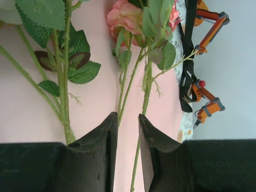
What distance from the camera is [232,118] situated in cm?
55.8

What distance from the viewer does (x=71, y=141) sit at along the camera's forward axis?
185 mm

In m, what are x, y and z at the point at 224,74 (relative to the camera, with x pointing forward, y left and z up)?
(0.532, -0.335, 0.076)

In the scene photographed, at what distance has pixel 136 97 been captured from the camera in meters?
0.300

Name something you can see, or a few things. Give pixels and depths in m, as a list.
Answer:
- thin stem (135,172): 0.304 m
- blooms (125,16): 0.202 m
- black ribbon (185,80): 0.469 m

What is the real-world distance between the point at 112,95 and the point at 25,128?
0.423 feet

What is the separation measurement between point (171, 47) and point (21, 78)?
0.545 ft

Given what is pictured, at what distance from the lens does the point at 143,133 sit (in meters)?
0.097

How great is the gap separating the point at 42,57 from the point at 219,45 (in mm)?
548

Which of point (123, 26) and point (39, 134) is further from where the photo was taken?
point (123, 26)

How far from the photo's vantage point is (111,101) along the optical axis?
0.817 feet

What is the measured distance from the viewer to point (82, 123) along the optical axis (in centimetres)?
21.0

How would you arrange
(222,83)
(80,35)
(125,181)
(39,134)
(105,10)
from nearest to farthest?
(39,134) → (80,35) → (105,10) → (125,181) → (222,83)

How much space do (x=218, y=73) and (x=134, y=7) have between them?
470mm

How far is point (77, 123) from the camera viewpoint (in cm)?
20.4

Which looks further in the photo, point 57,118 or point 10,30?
point 57,118

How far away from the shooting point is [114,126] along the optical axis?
117mm

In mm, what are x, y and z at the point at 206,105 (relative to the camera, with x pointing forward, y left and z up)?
(603, -309, -35)
